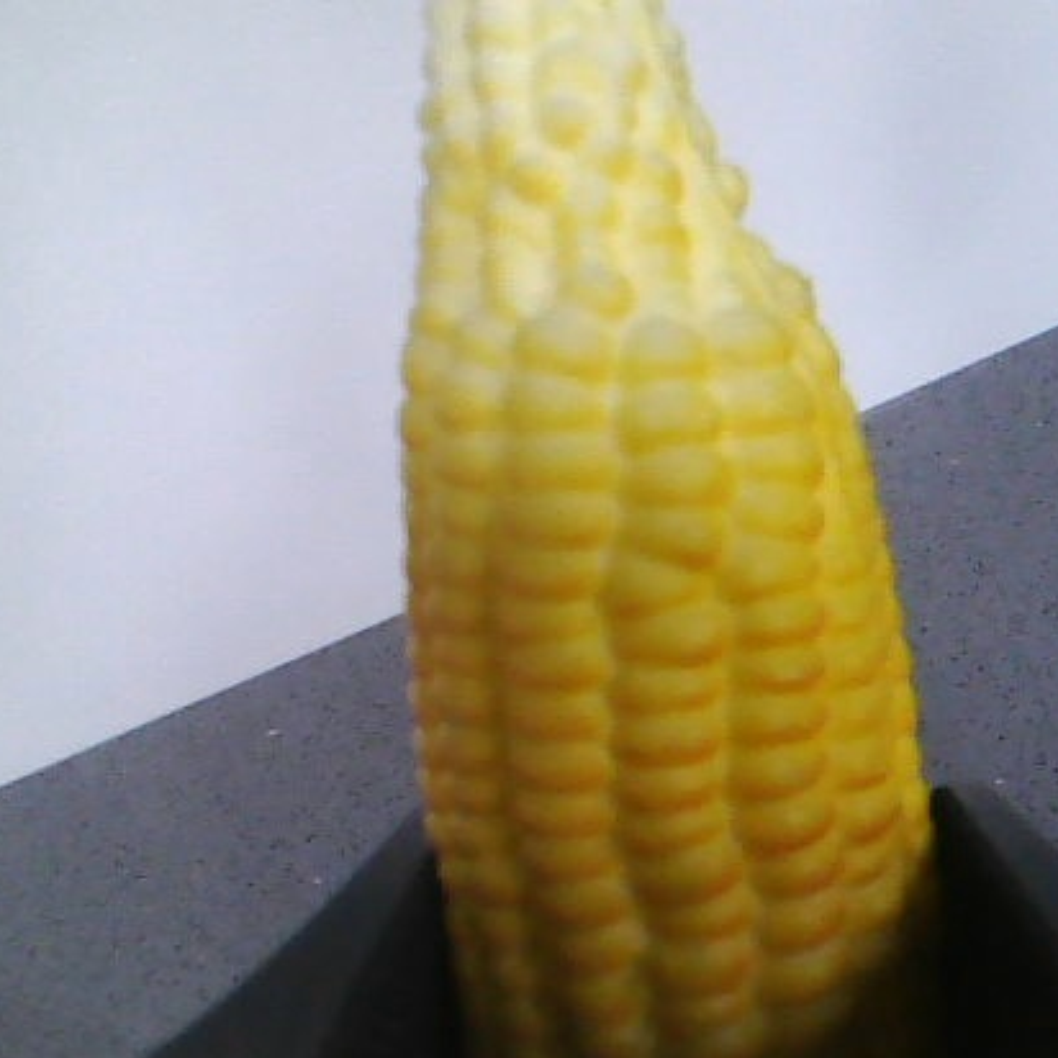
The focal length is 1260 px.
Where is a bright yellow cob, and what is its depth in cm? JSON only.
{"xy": [666, 704], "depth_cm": 9.0}
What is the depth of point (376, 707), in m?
0.562
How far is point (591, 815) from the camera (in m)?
0.091
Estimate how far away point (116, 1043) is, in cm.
49.6
